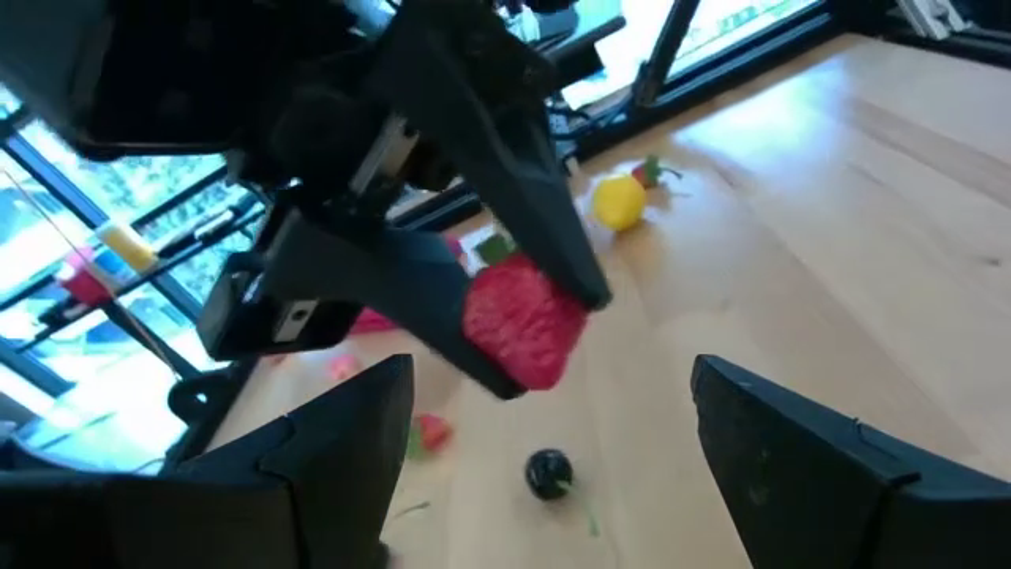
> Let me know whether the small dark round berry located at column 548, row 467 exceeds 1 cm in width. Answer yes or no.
Yes.
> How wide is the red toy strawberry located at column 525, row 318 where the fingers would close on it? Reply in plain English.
The real width of the red toy strawberry located at column 525, row 318 is roughly 3.0 cm.
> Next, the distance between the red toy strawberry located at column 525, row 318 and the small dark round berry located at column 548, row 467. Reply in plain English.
The segment joining the red toy strawberry located at column 525, row 318 and the small dark round berry located at column 548, row 467 has a length of 16.3 cm.
